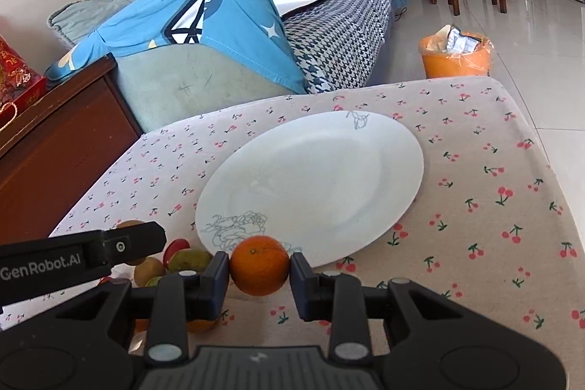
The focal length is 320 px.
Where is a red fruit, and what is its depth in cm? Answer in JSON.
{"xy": [175, 250], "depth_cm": 25.4}
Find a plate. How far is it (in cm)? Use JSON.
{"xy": [312, 180], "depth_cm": 27.3}
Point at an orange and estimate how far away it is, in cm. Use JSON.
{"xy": [258, 265], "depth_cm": 12.9}
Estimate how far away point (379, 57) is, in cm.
101.9
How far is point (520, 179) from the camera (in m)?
0.176
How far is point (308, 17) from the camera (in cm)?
65.7
